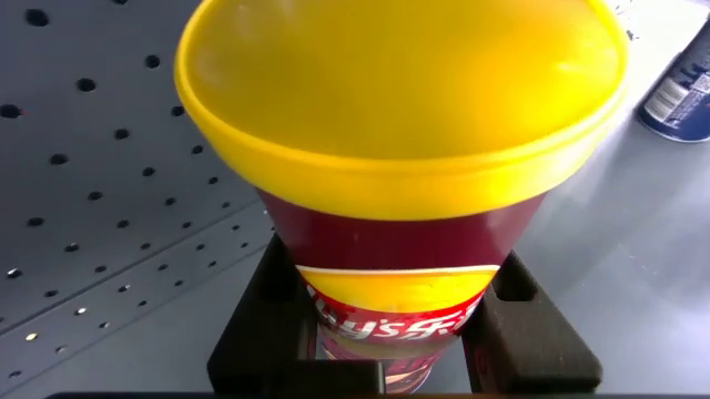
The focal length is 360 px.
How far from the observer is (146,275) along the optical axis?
23.3 centimetres

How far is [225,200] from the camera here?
0.791ft

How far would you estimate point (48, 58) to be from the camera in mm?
143

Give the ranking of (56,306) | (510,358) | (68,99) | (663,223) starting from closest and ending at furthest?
(510,358) → (68,99) → (56,306) → (663,223)

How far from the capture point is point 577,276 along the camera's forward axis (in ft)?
0.844

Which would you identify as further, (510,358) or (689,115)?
(689,115)

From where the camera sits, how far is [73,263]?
200 millimetres

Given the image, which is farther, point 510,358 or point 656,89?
point 656,89

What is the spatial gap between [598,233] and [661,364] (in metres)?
0.096

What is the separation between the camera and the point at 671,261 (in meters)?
0.262

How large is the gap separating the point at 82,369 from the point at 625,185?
428mm

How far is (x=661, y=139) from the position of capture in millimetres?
339

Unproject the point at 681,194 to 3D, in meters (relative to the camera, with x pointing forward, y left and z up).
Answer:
(0.299, -0.272, 0.011)

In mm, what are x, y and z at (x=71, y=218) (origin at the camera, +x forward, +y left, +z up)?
(186, 147, -6)

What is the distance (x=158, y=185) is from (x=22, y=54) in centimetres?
8.3

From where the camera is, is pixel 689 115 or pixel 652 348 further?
pixel 689 115

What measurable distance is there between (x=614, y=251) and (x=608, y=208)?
41 millimetres

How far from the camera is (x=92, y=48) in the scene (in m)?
0.149

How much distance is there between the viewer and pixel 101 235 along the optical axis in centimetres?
20.1

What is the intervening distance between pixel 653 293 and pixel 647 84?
0.228m

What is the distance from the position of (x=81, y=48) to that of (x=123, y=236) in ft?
0.348

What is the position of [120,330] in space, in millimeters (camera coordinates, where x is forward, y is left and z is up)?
(239, 157, -82)

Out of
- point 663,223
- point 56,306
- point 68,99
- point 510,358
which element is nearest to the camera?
point 510,358
